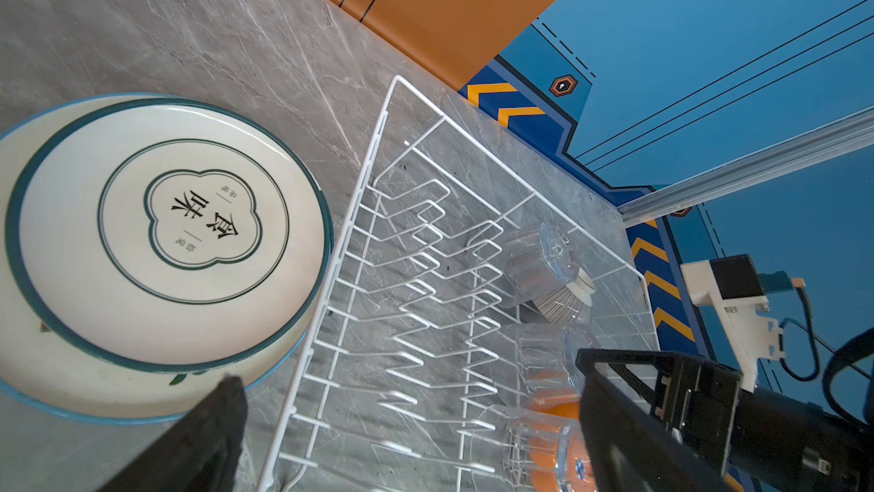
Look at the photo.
(1) Camera view: the plate near (20, 352) left or right of the gripper?
Solution: left
(2) What about the dish rack near (406, 354), within 500 millimetres of the jaw tips?
Solution: yes
(3) Estimate the camera's range to the plate near (20, 352). Report lengths in millimeters.
Solution: 166 millimetres
